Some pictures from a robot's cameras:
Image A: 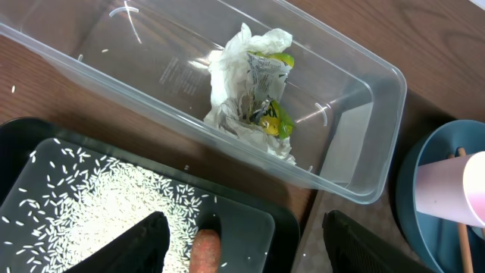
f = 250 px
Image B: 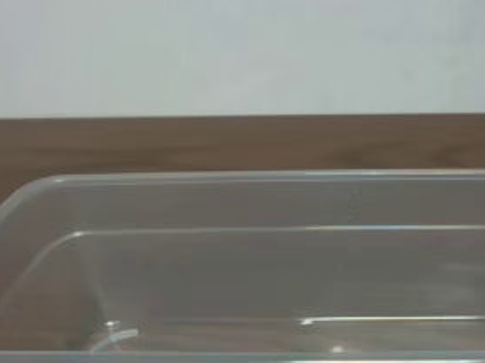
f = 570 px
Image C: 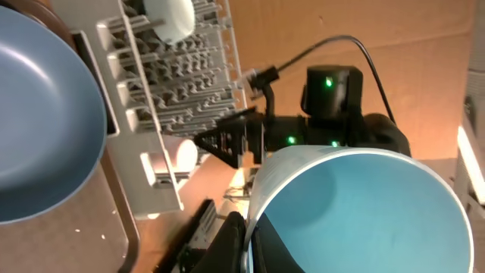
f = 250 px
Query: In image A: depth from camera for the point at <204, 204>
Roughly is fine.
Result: 253 mm.
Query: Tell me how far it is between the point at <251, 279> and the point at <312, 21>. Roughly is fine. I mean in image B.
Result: 327 mm.
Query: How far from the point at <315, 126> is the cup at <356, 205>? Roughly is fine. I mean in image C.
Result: 220 mm.
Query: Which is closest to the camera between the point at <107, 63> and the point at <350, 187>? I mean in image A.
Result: The point at <350, 187>.
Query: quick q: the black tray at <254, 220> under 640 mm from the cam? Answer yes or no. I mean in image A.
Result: Yes.
